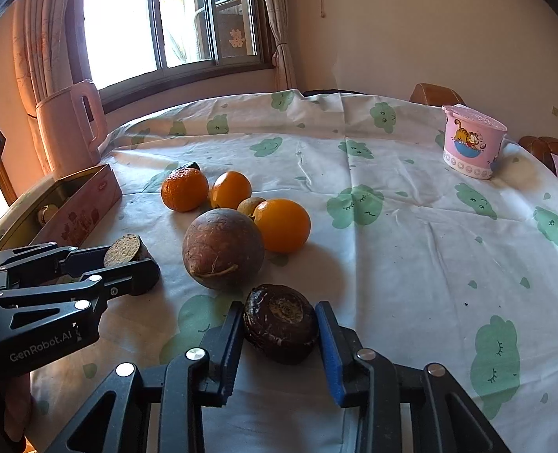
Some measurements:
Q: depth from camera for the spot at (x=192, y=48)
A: 135.3 cm, roughly.
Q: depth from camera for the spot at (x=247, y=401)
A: 8.9 cm, roughly.
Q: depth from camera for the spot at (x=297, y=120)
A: 36.9 cm, roughly.
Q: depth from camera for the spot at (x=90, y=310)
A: 7.3 cm, roughly.
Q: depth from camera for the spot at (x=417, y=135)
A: 32.9 cm, roughly.
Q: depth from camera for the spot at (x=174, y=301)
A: 13.8 cm, roughly.
